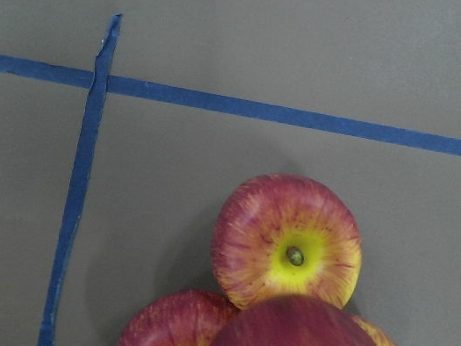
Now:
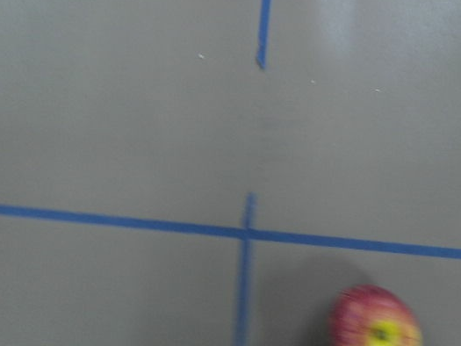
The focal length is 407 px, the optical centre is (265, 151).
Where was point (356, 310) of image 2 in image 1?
[258, 209]
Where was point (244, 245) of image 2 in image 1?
[95, 99]
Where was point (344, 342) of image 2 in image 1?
[227, 265]
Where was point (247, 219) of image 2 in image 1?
[105, 58]
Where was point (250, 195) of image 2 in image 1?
[114, 18]
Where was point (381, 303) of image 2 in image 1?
[303, 201]
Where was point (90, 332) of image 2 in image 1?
out of view
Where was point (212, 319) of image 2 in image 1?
[27, 214]
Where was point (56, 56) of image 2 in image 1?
out of view
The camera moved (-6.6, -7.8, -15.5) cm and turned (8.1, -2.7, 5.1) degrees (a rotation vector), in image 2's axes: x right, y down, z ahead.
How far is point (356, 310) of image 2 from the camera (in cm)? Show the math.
Match in image 1: (258, 209)
Lens distortion: small
With the camera's turn undone = (258, 209) rotated by (-8.1, 2.7, -5.1) degrees = (285, 269)
Disparity in x = 285 - 356 = -71 px
Pixels from centre = 285 - 265 = 20 px
Depth = (focal length * move right - pixels from centre * move ahead) / disparity = (407 * (-6.6) - 20 * (-15.5)) / (-71) = (-2686.2 - (-310)) / (-71) = -2376.2 / (-71) = 33.5 cm
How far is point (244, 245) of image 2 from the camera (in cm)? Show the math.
Match in image 1: (95, 99)
Lens distortion: small
With the camera's turn undone = (95, 99) rotated by (-8.1, 2.7, -5.1) degrees = (117, 171)
Disparity in x = 117 - 244 = -127 px
Pixels from centre = 117 - 265 = -148 px
Depth = (focal length * move right - pixels from centre * move ahead) / disparity = (407 * (-6.6) - (-148) * (-15.5)) / (-127) = (-2686.2 - 2294) / (-127) = -4980.2 / (-127) = 39.2 cm
